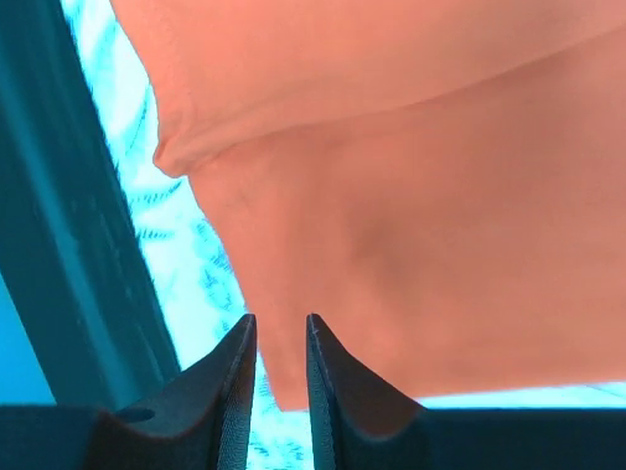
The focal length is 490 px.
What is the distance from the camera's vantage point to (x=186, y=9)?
19.0cm

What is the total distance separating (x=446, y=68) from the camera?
166 millimetres

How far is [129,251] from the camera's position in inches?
9.80

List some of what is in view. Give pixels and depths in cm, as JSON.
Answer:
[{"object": "t-shirt", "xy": [445, 246], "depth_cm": 18.6}]

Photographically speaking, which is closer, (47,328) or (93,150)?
(93,150)

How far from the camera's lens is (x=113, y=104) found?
0.22m

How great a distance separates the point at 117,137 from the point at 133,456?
21.3 centimetres

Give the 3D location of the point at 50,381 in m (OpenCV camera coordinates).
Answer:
(-0.178, 0.099, 0.314)

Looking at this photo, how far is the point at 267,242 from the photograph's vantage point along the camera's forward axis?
212 millimetres

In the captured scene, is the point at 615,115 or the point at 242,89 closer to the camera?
the point at 615,115

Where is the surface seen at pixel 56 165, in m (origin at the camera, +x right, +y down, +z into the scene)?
(-0.135, -0.037, 0.250)

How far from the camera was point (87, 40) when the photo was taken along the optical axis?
21.9 cm

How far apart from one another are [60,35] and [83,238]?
101 millimetres

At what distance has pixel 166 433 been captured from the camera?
2.33 inches

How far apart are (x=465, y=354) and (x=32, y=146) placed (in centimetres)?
23.7

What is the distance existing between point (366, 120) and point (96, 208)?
150 millimetres

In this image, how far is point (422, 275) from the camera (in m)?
0.19

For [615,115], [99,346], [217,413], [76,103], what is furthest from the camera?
[99,346]
